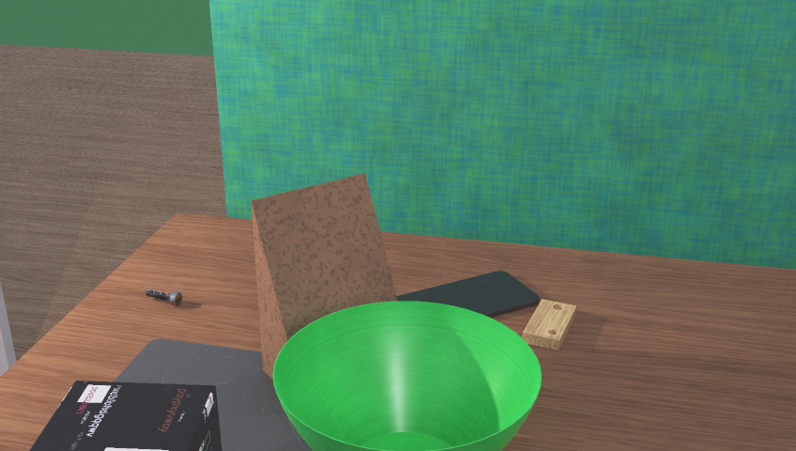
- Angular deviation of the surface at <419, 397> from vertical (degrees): 34
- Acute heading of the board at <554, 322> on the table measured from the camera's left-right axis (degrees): 67
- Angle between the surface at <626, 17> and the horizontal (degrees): 90
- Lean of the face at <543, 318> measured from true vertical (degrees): 90
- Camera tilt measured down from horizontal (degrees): 25
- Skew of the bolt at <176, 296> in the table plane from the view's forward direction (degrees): 68
